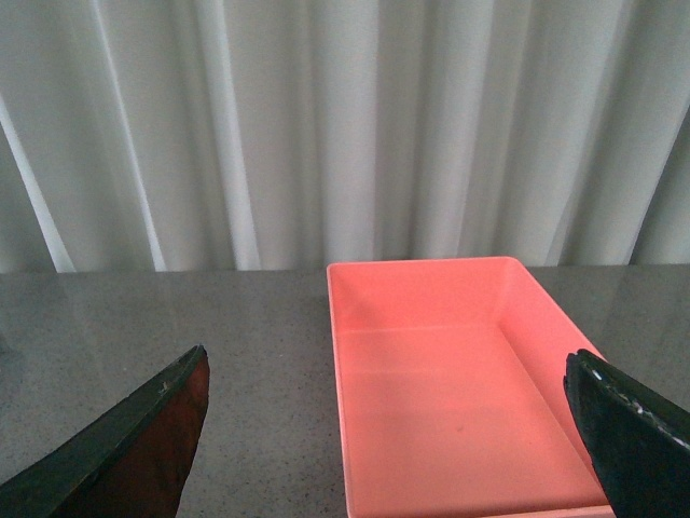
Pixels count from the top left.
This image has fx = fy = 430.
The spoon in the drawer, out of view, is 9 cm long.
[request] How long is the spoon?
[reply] 9 cm
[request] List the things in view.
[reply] An empty pink bin on a dark grey speckled surface, a pale curtain behind it, and two dark gripper fingers.
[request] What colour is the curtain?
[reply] Light grey
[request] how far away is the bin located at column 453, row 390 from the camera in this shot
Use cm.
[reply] approximately 49.3 centimetres
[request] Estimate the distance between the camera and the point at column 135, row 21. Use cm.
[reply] approximately 54.6 centimetres
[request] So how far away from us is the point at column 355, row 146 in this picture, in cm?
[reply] approximately 63.5 centimetres
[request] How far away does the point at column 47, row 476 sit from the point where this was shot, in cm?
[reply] approximately 6.1 centimetres
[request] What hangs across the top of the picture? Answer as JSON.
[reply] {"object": "curtain"}
